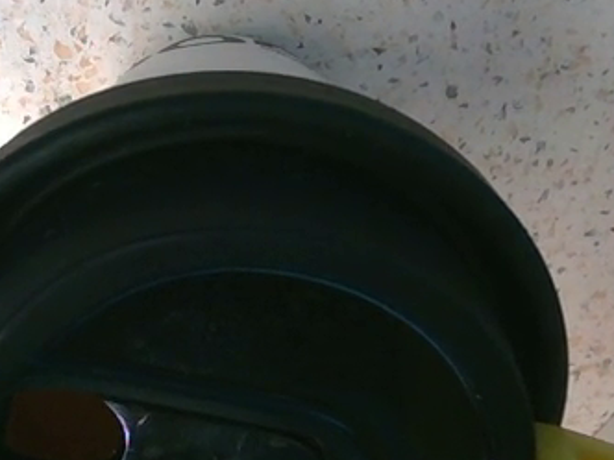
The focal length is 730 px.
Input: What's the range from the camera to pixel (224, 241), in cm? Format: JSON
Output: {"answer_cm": 6.8}
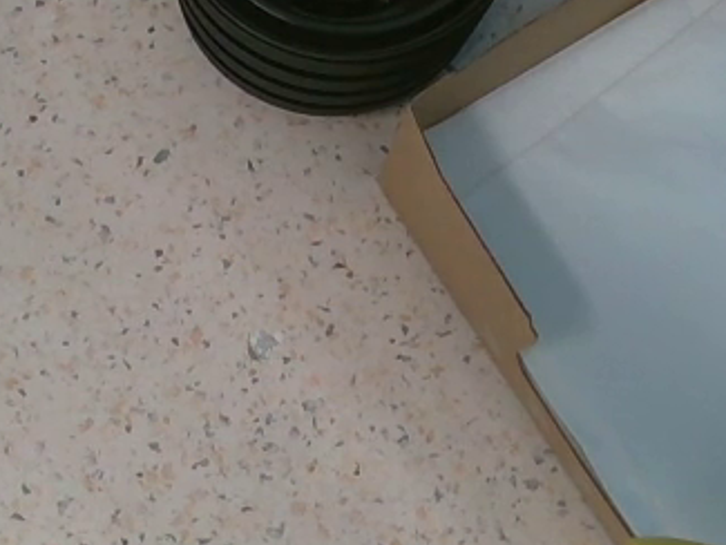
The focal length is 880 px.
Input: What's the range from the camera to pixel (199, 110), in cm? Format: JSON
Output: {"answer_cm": 25.9}
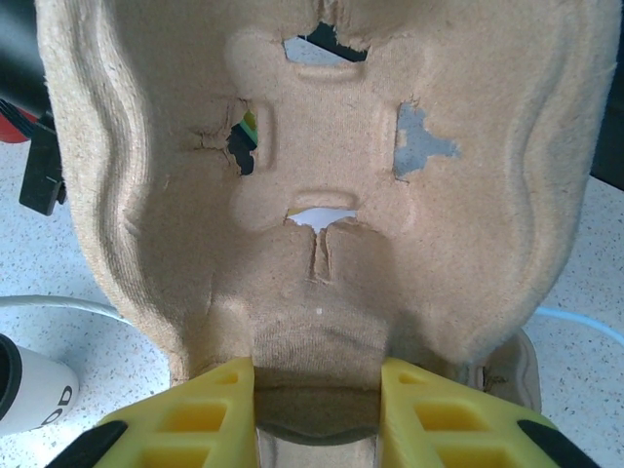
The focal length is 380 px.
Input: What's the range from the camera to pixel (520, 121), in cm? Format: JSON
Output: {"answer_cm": 7.7}
